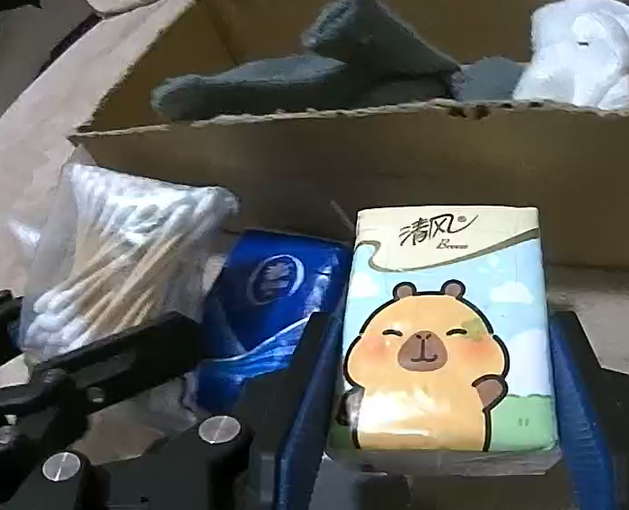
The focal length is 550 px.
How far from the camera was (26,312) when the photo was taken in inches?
6.89

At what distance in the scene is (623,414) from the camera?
80mm

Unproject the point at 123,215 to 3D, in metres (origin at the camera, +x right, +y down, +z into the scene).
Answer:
(-0.063, -0.011, 0.175)

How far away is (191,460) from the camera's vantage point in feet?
0.267

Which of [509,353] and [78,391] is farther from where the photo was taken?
[78,391]

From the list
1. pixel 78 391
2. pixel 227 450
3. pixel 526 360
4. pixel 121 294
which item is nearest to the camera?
pixel 227 450

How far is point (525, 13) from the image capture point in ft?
0.690

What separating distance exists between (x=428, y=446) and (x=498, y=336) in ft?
0.088

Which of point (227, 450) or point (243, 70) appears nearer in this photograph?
point (227, 450)

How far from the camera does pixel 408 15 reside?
9.55 inches

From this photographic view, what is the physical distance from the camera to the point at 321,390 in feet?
0.342

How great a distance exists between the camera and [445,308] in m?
0.115

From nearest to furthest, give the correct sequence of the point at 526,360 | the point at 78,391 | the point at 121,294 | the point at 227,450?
the point at 227,450 < the point at 526,360 < the point at 78,391 < the point at 121,294

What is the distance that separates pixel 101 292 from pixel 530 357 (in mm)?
129

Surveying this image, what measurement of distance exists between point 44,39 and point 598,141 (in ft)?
6.852

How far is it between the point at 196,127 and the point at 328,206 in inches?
2.02

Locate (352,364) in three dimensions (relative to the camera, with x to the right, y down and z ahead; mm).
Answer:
(7, 23, 115)

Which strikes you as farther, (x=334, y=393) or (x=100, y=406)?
(x=100, y=406)

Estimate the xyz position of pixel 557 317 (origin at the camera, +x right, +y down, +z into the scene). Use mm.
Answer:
(51, 14, 109)

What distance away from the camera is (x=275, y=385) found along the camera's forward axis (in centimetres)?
10.0

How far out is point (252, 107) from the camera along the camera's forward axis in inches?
7.28

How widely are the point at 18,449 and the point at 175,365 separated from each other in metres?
0.058

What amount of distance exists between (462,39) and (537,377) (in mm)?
186
